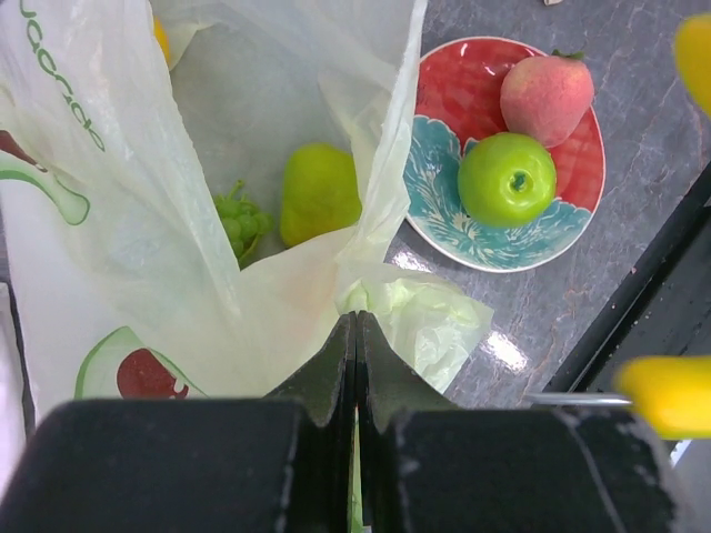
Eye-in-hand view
Input: How far from the camera would you say the spot at x=447, y=19 is?
A. 156 millimeters B. 420 millimeters C. 256 millimeters
Output: B
Input: Depth reading at the spot at x=274, y=30?
A. 194 millimeters B. 386 millimeters
Output: B
Input: What is the Euclidean distance between the spot at x=274, y=30 and the spot at x=646, y=400?
A. 1115 millimeters B. 407 millimeters C. 674 millimeters D. 246 millimeters
Output: B
Input: In this photo, does the spot at x=646, y=400 lie less than 200 millimeters from the point the shot was taken from?
A. No B. Yes
Output: B
Input: What is the true 3D distance from the spot at x=458, y=176 to the spot at x=529, y=164?
A. 108 millimeters B. 58 millimeters
Output: B
